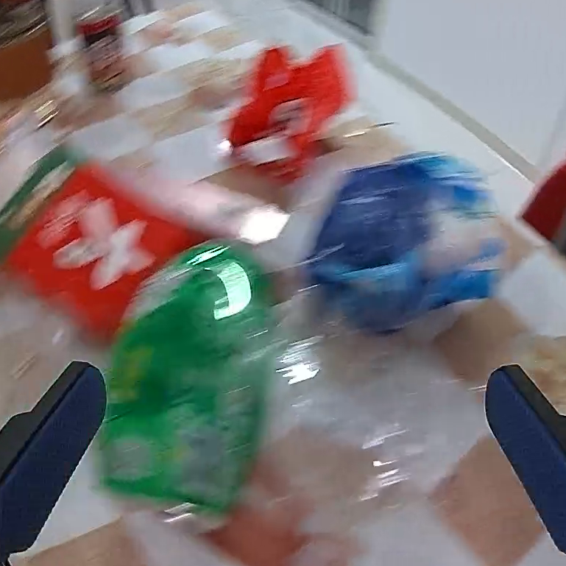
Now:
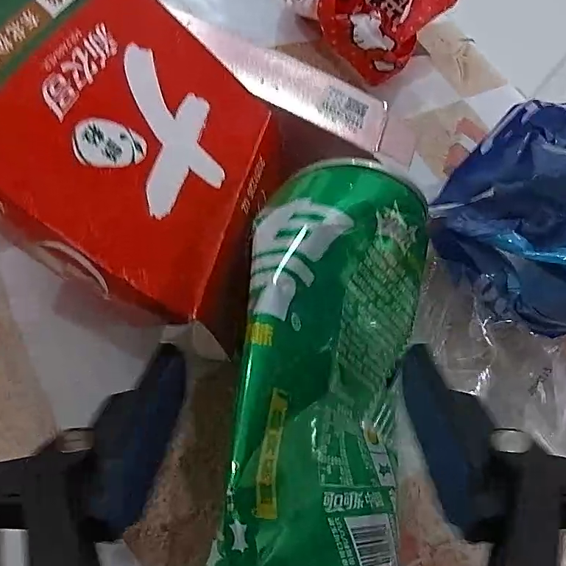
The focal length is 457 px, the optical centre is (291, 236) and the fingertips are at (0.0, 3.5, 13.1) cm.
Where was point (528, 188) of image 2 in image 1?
[354, 232]
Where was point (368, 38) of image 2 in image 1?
[262, 157]
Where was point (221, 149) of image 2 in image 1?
[150, 248]
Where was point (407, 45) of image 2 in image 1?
[309, 148]
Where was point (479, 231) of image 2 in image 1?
[325, 270]
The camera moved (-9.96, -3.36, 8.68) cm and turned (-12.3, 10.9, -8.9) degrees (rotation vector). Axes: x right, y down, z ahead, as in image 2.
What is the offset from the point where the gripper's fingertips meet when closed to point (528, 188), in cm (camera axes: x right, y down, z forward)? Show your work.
Same point in image 1: (354, 232)
Lens distortion: too large to triangulate
Depth by eye ≈ 15.1 cm
Right of the camera ≈ 8.7 cm
Down from the camera ≈ -1.7 cm
From the fingertips = (right, down, depth) − fingertips = (8.7, -1.7, 15.1) − (0.0, 3.5, 13.1) = (8.7, -5.2, 2.0) cm
If I closed now, would that point be between the fingertips? no
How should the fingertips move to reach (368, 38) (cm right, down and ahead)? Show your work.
Same point in image 1: (262, 157)
Lens distortion: noticeable, but triangulation still works here
Corrected for the turn = (262, 157) rotated by (12.3, -10.9, 8.9) degrees = (190, 35)
Parallax in x = 190 − 368 = -178 px
Pixels from centre = 190 − 291 = -101 px
Depth = (focal length × move right − pixels from centre × move ahead) ÷ parallax = (457 × (-9.96) − (-101) × 8.68) ÷ (-178) = (-4551.72 − (-876.68)) ÷ (-178) = -3675.04 ÷ (-178) = 20.6 cm
Right of the camera ≈ 3.7 cm
Down from the camera ≈ -9.6 cm
From the fingertips = (right, down, depth) − fingertips = (3.7, -9.6, 20.6) − (0.0, 3.5, 13.1) = (3.7, -13.1, 7.5) cm
If I closed now, would that point be between the fingertips? no
